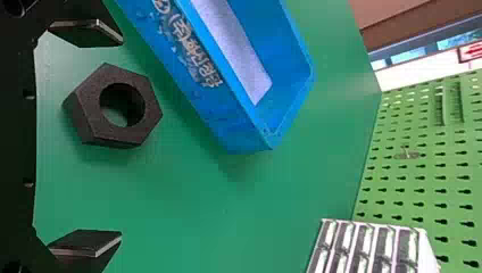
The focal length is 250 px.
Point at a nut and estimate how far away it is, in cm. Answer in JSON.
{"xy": [116, 91], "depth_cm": 30.6}
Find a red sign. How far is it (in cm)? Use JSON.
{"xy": [468, 51], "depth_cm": 124.1}
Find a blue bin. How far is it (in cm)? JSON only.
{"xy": [250, 122], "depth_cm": 35.6}
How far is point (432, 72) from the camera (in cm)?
128.0
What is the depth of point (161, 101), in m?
0.364
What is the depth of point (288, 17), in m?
0.448
